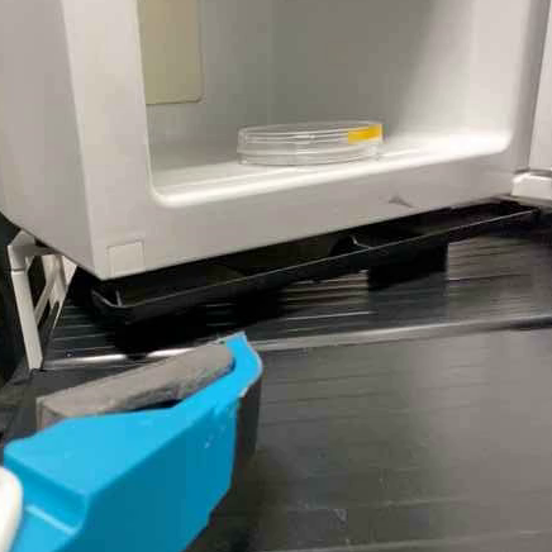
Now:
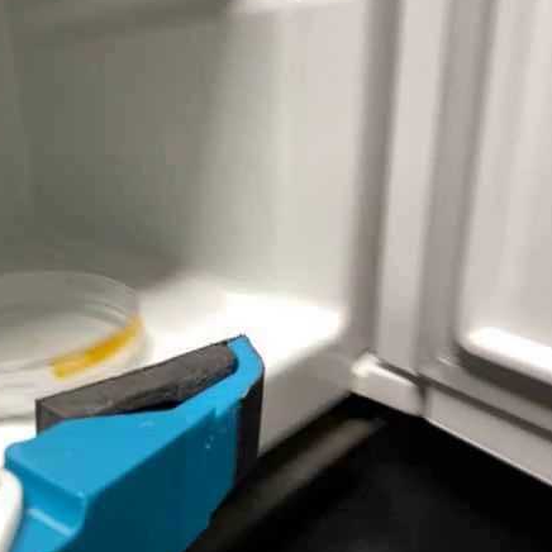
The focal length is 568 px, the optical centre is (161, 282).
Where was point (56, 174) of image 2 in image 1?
[299, 85]
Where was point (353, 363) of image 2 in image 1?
[513, 175]
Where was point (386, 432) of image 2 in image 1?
[533, 221]
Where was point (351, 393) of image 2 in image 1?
[509, 196]
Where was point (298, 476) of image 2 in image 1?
[470, 226]
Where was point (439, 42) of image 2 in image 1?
out of view
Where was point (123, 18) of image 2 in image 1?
out of view
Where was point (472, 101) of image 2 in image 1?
out of view
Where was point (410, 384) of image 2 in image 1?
[551, 179]
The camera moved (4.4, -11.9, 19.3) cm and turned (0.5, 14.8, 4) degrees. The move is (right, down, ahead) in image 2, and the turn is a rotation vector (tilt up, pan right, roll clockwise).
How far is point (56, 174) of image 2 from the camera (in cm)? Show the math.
In image 1: (299, 85)
Lens distortion: small
Corrected for the turn = (299, 85) rotated by (-0.5, -14.8, -4) degrees = (136, 92)
Disparity in y = 92 - 174 = -82 px
Pixels from centre = 92 - 282 = -190 px
Depth = (focal length · move down - pixels from centre · move ahead) / disparity = (568 · (-11.9) - (-190) · 19.3) / (-82) = (-6759.2 - (-3667)) / (-82) = -3092.2 / (-82) = 37.7 cm
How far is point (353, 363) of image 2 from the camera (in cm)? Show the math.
In image 1: (513, 175)
Lens distortion: small
Corrected for the turn = (513, 175) rotated by (-0.5, -14.8, -4) degrees = (327, 175)
Disparity in y = 175 - 363 = -188 px
Pixels from centre = 175 - 282 = -107 px
Depth = (focal length · move down - pixels from centre · move ahead) / disparity = (568 · (-11.9) - (-107) · 19.3) / (-188) = (-6759.2 - (-2065.1)) / (-188) = -4694.1 / (-188) = 25.0 cm
